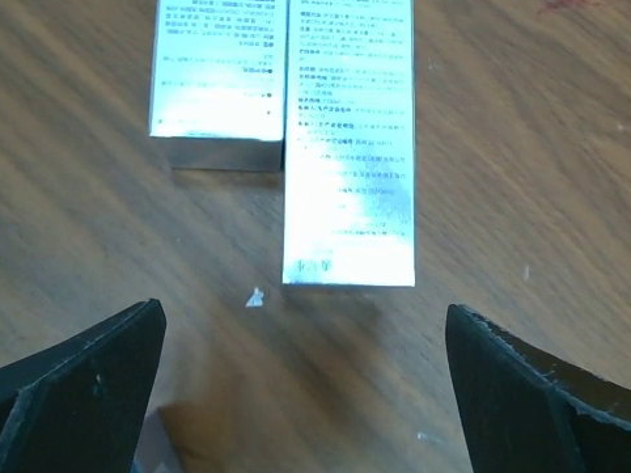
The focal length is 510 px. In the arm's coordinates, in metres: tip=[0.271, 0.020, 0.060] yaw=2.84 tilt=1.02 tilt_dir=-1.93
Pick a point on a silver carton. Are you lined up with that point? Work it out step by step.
Silver carton: pixel (350, 159)
Spot straight below the gripper: (295, 325)
Gap right in the picture ≈ 0.015 m
Gap up in the picture ≈ 0.053 m
Picture right, in the arm's axes = (cos(yaw), sin(yaw)) = (cos(2.84), sin(2.84)) = (-0.955, 0.297)
Picture up, in the arm's axes = (-sin(yaw), cos(yaw)) = (-0.297, -0.955)
Move = gap right * picture right + gap up * picture up = 0.015 * (-0.955, 0.297) + 0.053 * (-0.297, -0.955) = (-0.030, -0.046) m
Target = tip + move = (0.271, 0.020) + (-0.030, -0.046) = (0.241, -0.026) m
Length of the move = sqrt((-0.030)^2 + (-0.046)^2) = 0.055 m
Lined up (within 0.02 m)? 0.055 >= 0.02, so no
